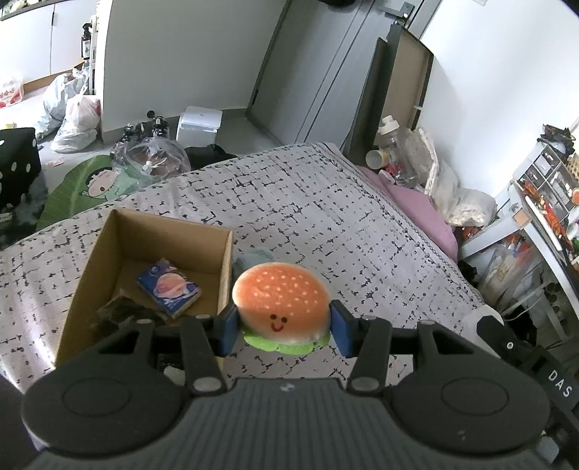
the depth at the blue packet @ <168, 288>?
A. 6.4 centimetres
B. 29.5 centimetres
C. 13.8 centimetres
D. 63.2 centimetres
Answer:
B. 29.5 centimetres
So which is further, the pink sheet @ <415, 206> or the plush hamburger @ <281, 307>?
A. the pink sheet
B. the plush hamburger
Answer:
A. the pink sheet
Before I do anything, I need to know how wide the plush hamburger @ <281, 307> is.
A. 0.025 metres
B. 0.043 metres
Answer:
B. 0.043 metres
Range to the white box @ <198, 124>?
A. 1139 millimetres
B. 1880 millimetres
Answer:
A. 1139 millimetres
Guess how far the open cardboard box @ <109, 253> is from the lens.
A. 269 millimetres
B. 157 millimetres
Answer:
A. 269 millimetres
